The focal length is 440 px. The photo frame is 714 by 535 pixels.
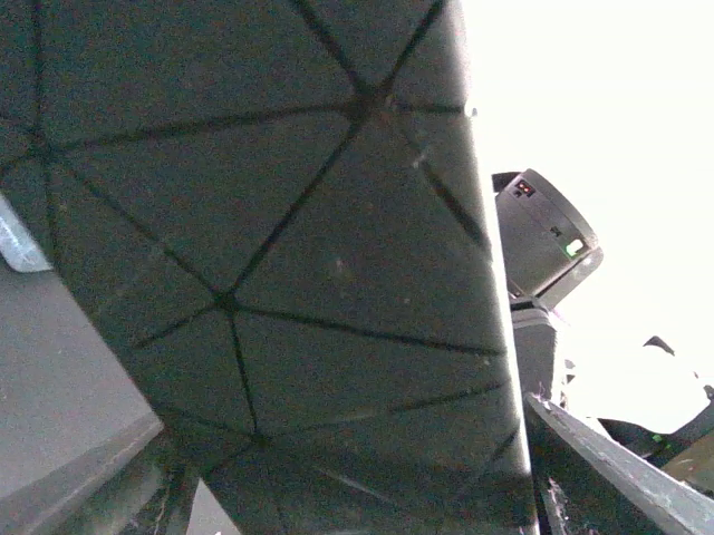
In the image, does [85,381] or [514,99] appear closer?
[85,381]

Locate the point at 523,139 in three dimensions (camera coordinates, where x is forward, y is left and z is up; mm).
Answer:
(714, -270, 214)

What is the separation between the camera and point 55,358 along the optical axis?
0.334m

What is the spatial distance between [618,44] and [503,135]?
22.9 centimetres

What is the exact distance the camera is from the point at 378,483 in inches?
3.14

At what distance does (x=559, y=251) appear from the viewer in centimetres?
22.0

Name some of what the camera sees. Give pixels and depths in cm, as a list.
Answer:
- black case (280, 280): 6.2 cm

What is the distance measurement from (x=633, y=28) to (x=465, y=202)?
2.789ft

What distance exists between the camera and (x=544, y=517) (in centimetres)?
8.0

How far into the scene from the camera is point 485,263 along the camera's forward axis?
6.0 cm

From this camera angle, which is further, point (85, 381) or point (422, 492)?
point (85, 381)

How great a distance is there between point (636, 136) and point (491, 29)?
0.959 feet

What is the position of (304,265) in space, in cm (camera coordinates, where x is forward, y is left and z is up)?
(6.1, 0.8, 0.1)

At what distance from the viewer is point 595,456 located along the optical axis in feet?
0.214

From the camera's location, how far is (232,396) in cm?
7.1

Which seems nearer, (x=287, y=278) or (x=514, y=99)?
(x=287, y=278)

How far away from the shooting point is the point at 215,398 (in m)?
0.071

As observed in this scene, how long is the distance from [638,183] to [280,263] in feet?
2.661
